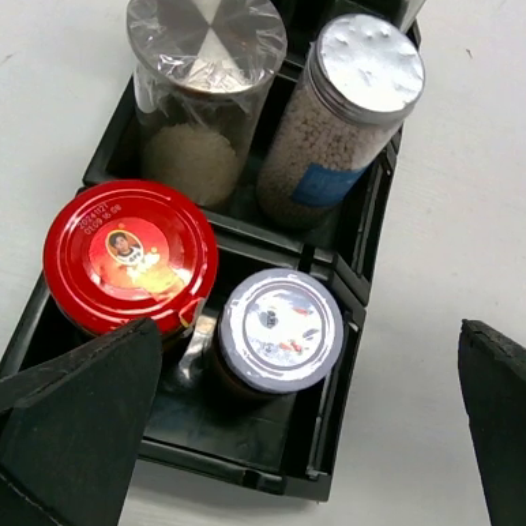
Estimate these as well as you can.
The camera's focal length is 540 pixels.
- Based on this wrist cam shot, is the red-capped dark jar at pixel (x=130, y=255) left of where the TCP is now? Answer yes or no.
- Yes.
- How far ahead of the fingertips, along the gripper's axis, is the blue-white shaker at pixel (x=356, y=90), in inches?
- 5.3 inches more.
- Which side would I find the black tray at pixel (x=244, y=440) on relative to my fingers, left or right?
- It's left for the black tray at pixel (x=244, y=440).
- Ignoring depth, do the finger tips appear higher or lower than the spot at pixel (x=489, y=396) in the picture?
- In the picture, the finger tips appear higher than the spot at pixel (x=489, y=396).
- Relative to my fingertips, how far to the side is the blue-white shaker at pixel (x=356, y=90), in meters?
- For the blue-white shaker at pixel (x=356, y=90): 0.018 meters to the right.
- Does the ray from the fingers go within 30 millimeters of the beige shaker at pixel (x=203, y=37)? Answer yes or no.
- No.
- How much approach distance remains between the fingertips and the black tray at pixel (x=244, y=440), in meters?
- I'd say 0.045 meters.
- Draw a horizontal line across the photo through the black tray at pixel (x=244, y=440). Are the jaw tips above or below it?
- In the photo, the jaw tips are above the black tray at pixel (x=244, y=440).
